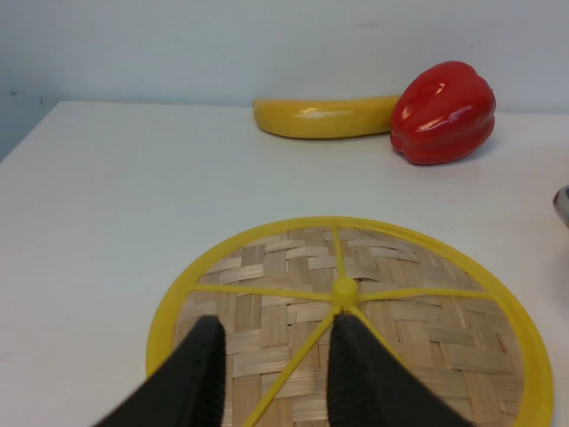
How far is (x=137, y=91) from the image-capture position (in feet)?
1.877

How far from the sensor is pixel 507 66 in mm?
532

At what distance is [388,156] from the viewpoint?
1.587 ft

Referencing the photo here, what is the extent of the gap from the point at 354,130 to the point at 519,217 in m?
0.165

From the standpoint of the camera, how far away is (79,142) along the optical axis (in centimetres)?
50.6

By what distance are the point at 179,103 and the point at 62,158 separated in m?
0.146

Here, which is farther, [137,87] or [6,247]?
[137,87]

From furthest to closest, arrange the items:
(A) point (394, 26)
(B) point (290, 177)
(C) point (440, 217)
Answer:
1. (A) point (394, 26)
2. (B) point (290, 177)
3. (C) point (440, 217)

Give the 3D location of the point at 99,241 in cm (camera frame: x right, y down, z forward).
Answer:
(-13.5, 2.1, 38.7)

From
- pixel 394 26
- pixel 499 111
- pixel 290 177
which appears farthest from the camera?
pixel 499 111

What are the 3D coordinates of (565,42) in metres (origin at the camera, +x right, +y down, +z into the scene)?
(0.264, -0.160, 0.516)

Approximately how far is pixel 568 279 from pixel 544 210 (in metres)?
0.079

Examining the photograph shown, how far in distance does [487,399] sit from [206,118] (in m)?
0.384

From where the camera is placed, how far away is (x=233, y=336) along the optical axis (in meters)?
0.290

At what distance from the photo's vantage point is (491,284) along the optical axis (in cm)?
33.4

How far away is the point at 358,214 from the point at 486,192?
0.111 m

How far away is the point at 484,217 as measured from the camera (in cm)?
41.1

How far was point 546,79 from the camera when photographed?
1.765 ft

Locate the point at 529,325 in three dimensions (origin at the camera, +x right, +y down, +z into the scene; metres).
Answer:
(0.139, 0.064, 0.309)

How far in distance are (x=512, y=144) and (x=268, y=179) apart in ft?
0.759

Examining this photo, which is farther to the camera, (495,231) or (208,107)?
(208,107)

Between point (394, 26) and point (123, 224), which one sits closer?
point (123, 224)

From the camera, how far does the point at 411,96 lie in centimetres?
45.9
